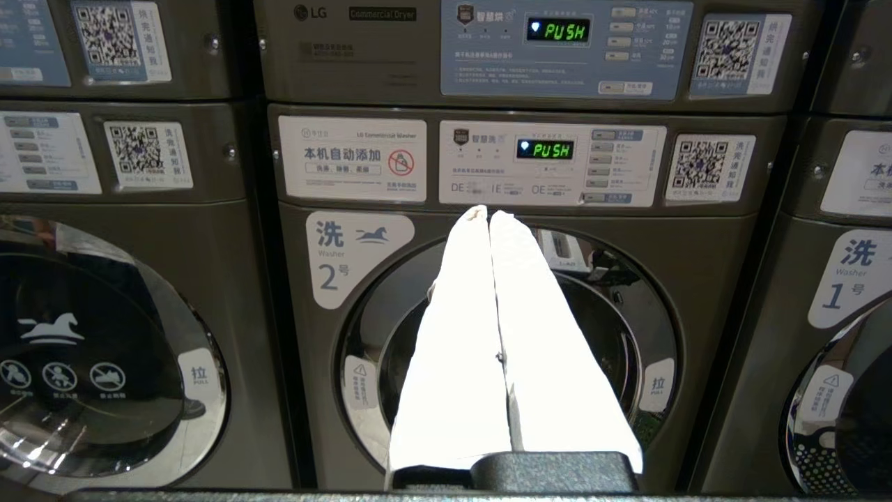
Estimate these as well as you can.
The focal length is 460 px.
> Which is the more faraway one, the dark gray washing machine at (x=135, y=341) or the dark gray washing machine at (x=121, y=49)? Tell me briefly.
the dark gray washing machine at (x=135, y=341)
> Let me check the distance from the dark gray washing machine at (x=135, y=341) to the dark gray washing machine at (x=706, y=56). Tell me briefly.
The distance is about 90.1cm.
